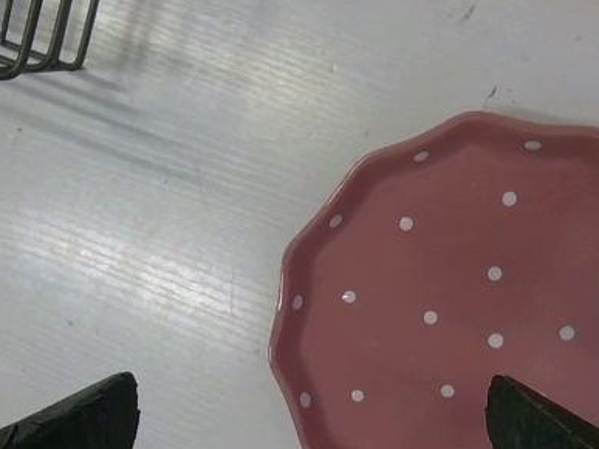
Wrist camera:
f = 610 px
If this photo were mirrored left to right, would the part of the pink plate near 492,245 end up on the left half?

Yes.

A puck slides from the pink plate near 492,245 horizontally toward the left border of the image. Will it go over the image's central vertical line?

Yes.

